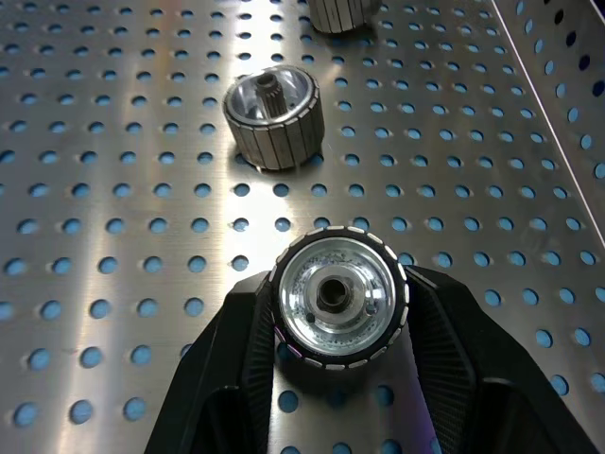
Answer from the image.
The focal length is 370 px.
<question>Checking: how far is the point at (40, 189) from my camera right now, in millimetres? Leave out the unit.</question>
<answer>144</answer>
<question>Checking: how far is the point at (82, 257) from my camera right now, in millimetres? Leave out the unit.</question>
<answer>129</answer>
<question>Checking: how far is the point at (396, 244) from my camera right now, in millimetres? Leave out the unit.</question>
<answer>136</answer>
<question>Checking: how far is the point at (328, 180) from my camera right now, in millimetres? Leave out the unit.</question>
<answer>149</answer>
<question>Checking: how far is the point at (34, 400) from my camera right now, in millimetres? Leave out the unit.</question>
<answer>108</answer>
